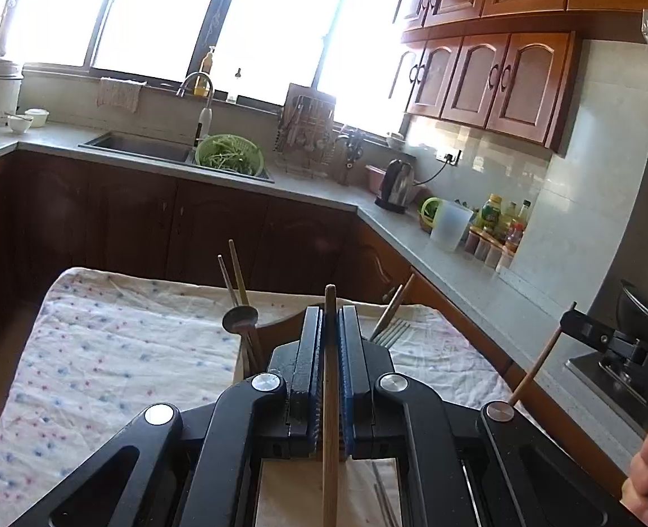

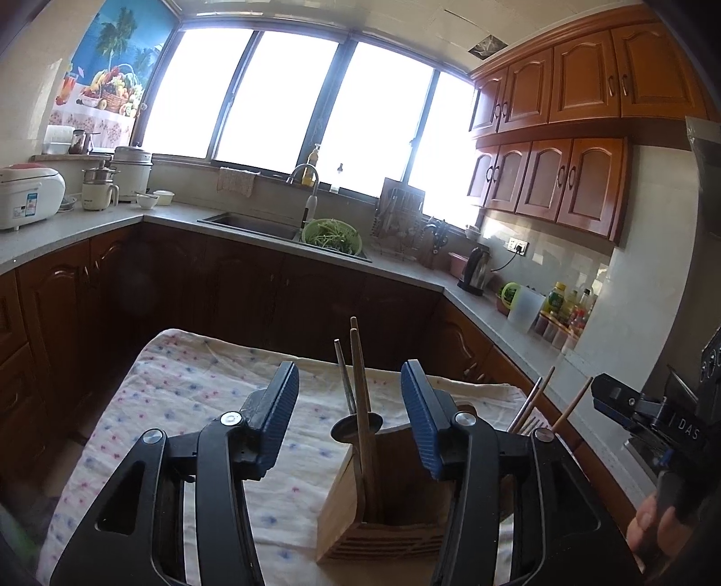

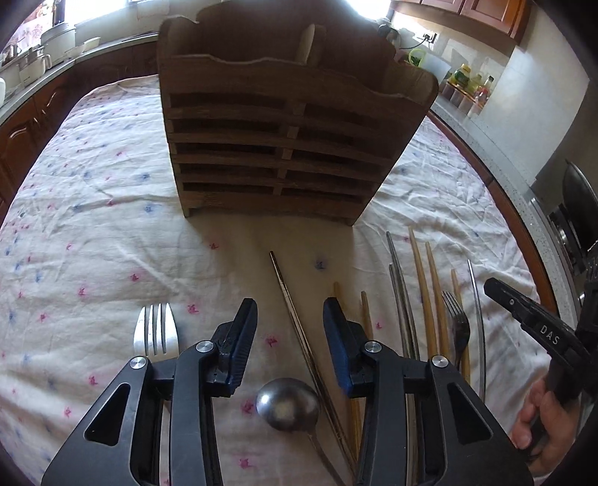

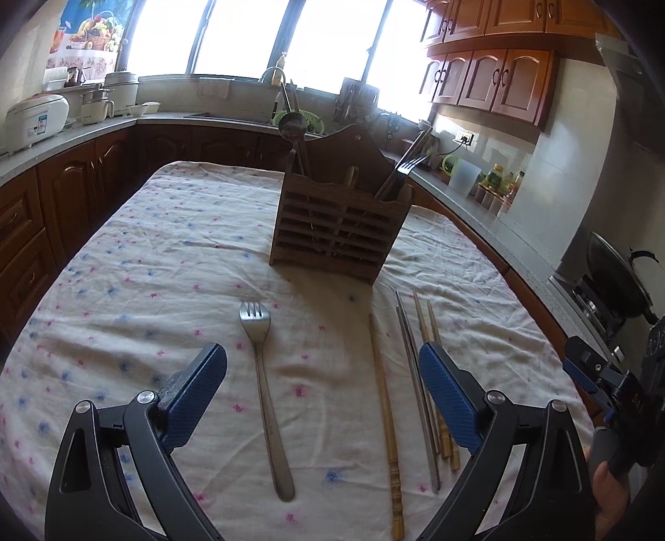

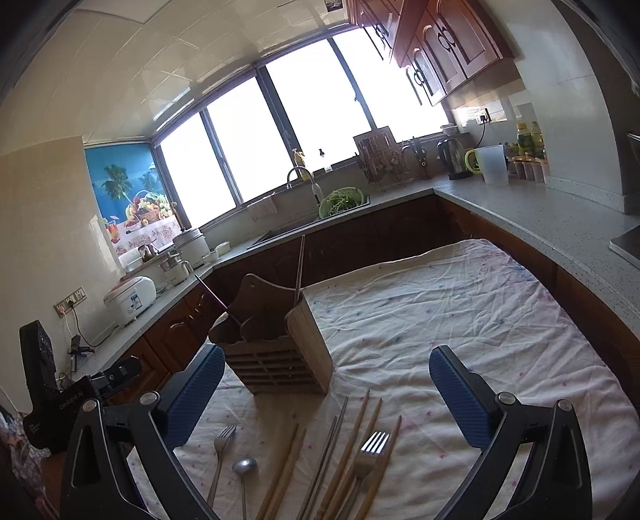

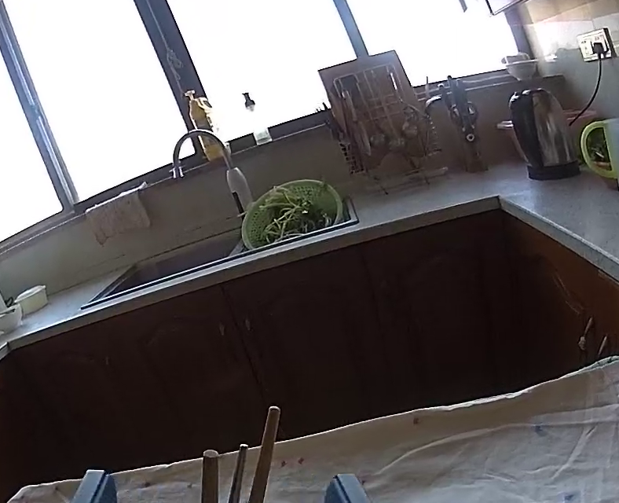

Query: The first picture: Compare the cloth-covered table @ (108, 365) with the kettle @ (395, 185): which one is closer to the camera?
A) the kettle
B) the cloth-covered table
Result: B)
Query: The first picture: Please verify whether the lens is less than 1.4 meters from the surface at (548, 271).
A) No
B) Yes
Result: B)
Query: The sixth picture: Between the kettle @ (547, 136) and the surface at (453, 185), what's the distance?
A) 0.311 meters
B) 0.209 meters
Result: A)
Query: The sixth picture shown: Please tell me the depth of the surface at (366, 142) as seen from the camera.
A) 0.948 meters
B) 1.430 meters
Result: B)
